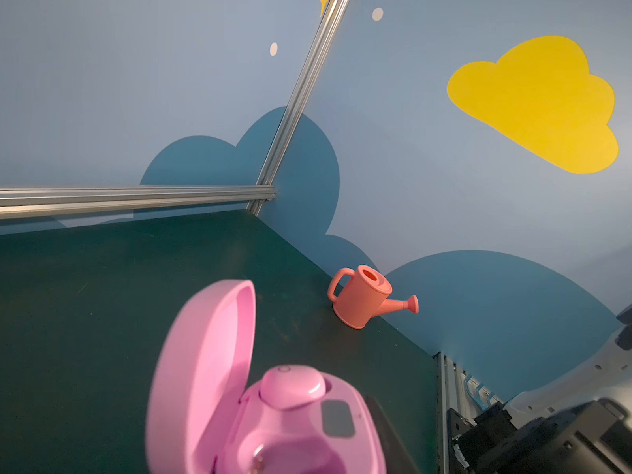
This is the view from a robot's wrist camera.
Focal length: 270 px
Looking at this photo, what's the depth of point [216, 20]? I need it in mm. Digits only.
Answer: 470
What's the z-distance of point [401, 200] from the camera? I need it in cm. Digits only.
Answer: 71
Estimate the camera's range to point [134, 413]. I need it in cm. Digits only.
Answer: 26
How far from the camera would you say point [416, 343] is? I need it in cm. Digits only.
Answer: 74
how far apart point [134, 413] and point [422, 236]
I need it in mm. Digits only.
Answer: 665
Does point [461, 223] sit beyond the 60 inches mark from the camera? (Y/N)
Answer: N
